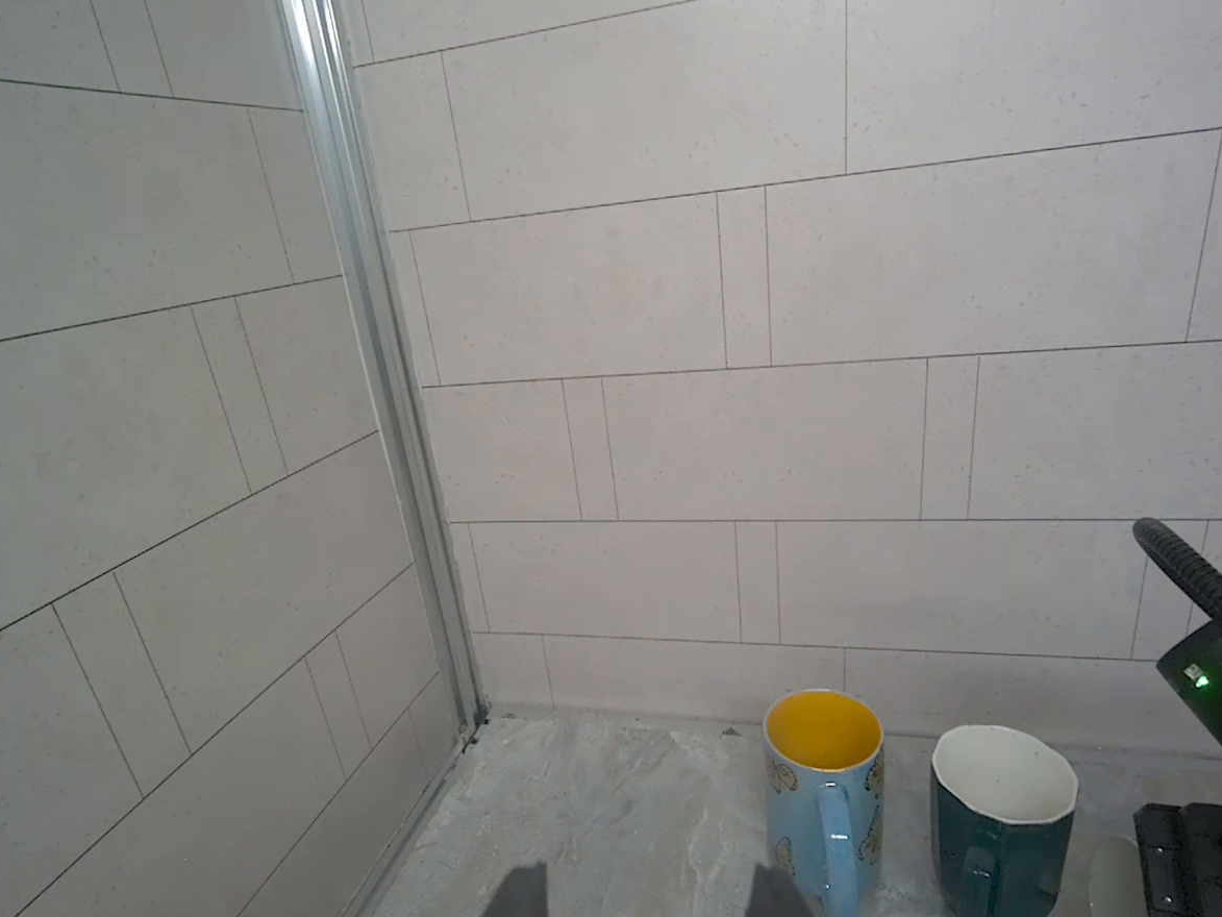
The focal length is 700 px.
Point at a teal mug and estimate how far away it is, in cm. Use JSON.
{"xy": [825, 734], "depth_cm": 53.2}
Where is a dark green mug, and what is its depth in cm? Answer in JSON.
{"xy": [1005, 782], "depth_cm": 47.6}
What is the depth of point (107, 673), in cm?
41.8
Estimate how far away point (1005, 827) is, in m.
0.42
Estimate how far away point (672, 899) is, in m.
0.53
